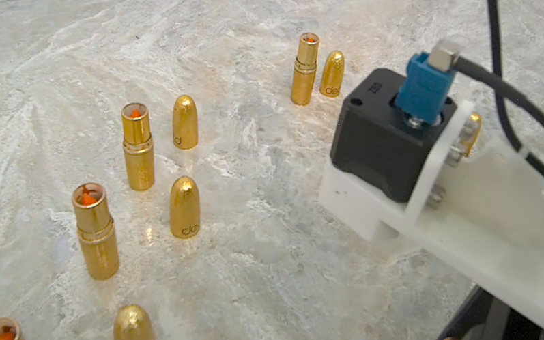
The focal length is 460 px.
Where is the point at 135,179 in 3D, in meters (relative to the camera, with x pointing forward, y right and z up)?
(0.320, -0.094, -0.004)

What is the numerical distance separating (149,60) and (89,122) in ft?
0.31

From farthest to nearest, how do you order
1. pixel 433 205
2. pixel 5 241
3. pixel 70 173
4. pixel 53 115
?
pixel 53 115 > pixel 70 173 > pixel 5 241 > pixel 433 205

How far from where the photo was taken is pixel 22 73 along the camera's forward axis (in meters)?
0.40

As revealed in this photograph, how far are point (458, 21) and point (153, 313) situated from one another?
1.564 ft

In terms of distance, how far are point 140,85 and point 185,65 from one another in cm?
4.9

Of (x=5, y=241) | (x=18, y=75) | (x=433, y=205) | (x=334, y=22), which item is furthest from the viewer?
(x=334, y=22)

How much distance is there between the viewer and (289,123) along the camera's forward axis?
0.39 metres

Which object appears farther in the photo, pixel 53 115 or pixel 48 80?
pixel 48 80

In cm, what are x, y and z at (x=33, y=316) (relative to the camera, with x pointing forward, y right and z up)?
(26.1, -13.0, -7.2)

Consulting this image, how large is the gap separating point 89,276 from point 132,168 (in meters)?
0.07

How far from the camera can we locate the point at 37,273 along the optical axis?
0.28 meters

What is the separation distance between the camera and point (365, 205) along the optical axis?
0.504 ft

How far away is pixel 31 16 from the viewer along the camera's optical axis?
465 millimetres

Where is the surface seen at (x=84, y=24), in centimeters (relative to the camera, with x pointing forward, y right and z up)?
(46.5, -19.5, 14.4)

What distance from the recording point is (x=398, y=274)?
11.86 inches

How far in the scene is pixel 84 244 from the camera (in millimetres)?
257

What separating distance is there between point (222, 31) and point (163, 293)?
0.29 meters

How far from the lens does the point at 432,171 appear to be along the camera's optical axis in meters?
0.14

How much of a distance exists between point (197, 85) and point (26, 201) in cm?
16.7

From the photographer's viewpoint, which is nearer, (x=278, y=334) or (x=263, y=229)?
(x=278, y=334)

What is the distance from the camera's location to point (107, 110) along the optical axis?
0.38 metres
